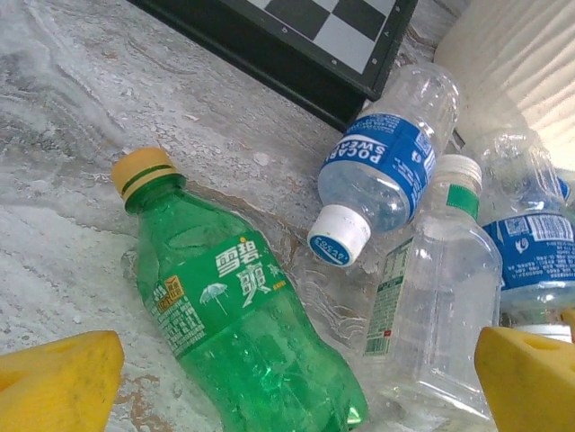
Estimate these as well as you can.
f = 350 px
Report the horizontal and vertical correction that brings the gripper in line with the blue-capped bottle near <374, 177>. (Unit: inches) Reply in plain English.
In the plane normal to the approach direction, the tool must move to align with the blue-capped bottle near <374, 177> by 1.7 inches right and 0.3 inches up.
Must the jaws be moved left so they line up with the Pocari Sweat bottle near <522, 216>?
Nope.
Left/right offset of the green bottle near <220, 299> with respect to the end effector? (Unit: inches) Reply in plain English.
The left/right gap between the gripper fingers and the green bottle near <220, 299> measures 1.2 inches left.
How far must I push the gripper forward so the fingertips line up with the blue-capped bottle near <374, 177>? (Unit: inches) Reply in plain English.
The fingertips would draw level with the blue-capped bottle near <374, 177> after a forward move of 4.5 inches.
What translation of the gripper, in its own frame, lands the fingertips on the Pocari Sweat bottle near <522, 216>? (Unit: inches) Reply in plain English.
The TCP reaches the Pocari Sweat bottle near <522, 216> after a tool-frame translation of 5.9 inches right, 1.1 inches down and 5.6 inches forward.
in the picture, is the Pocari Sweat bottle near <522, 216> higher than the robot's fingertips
Yep.
